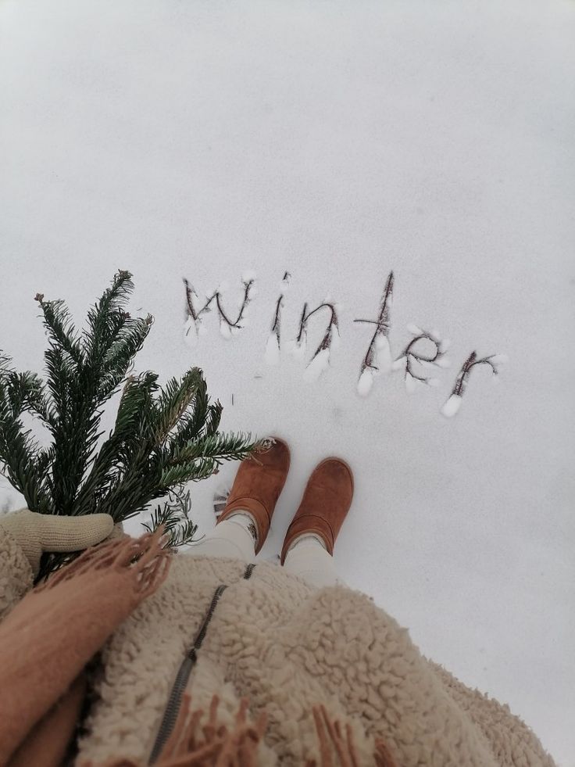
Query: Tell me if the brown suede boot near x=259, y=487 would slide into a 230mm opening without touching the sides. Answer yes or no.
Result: Yes.
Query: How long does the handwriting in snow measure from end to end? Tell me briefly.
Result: It's about 624mm long.
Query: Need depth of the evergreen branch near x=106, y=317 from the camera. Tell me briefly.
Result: 735mm from the camera.
